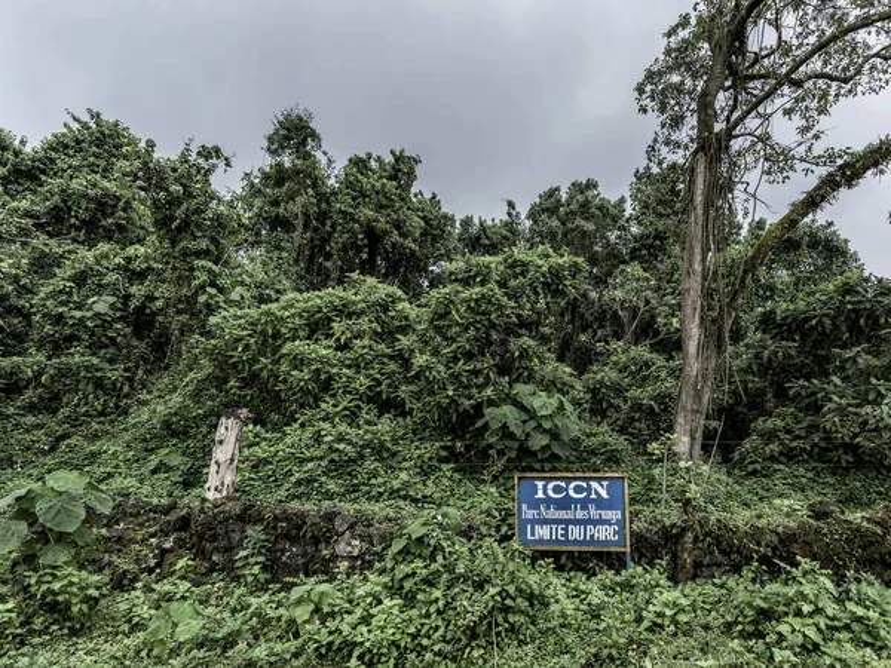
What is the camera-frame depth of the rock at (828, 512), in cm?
398.7
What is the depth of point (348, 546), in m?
4.00
